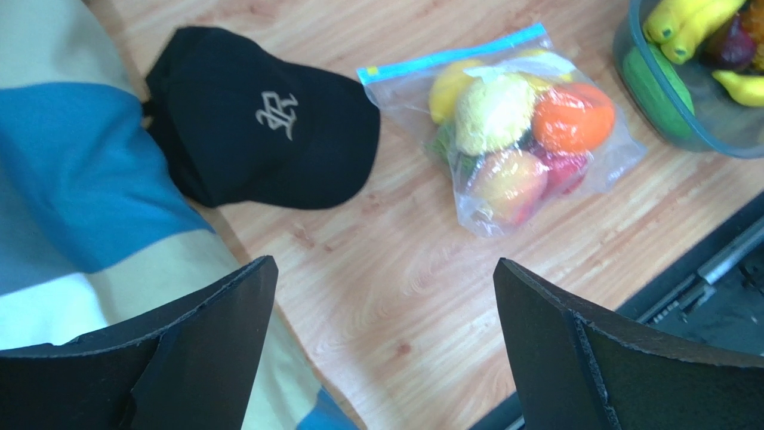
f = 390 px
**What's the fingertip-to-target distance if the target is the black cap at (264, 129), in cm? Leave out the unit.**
27.2

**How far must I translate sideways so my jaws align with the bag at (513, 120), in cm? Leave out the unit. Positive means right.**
+11.7

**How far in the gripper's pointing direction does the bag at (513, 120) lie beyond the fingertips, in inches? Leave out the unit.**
8.7

